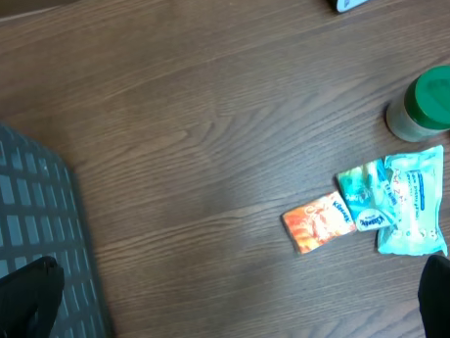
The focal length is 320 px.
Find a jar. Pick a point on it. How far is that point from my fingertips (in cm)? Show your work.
Where the fingertips would meet: at (227, 275), depth ≈ 9.5 cm
Jar: at (437, 103), depth ≈ 33.1 cm
Ahead = object depth − fingertip depth = 33.1 − 9.5 = 23.6 cm
Right of the fingertips ≈ 21.8 cm
Down from the fingertips ≈ -9.6 cm
Total distance = √(ahead² + right² + down²) = √(23.6² + 21.8² + (-9.6)²) = 33.5 cm
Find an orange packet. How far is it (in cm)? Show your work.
Location: (320, 220)
Opposite edges: (291, 235), (348, 209)
Span in the image = √((348 − 291)² + (235 − 209)²) = 63 px
True span ≈ 7.3 cm
Distance from the camera = focal length × true span ÷ span in the image = 320 × 7.3 ÷ 63 = 37.1 cm
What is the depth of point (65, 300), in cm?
9.1
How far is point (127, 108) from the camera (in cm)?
45.5
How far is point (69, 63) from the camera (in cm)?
47.6
